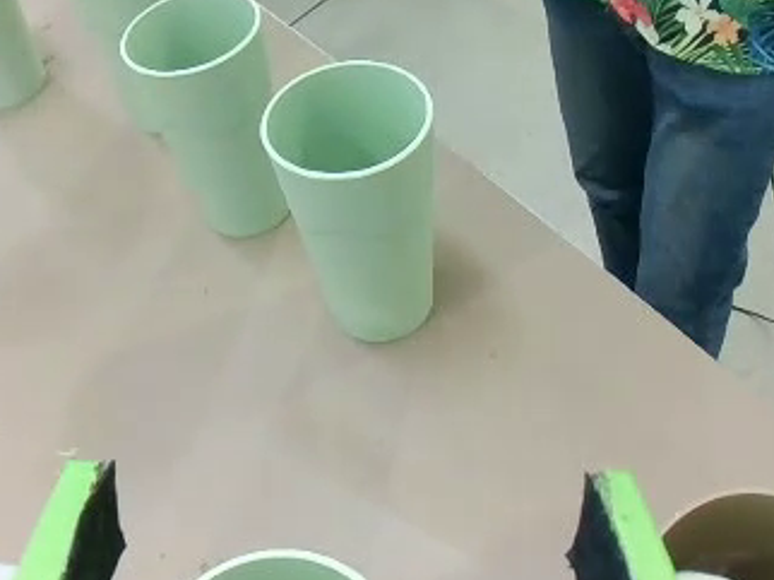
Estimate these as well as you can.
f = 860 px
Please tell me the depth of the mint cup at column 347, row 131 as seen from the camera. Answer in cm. Approx. 48 centimetres.
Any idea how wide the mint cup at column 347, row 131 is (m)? Approx. 0.07 metres.
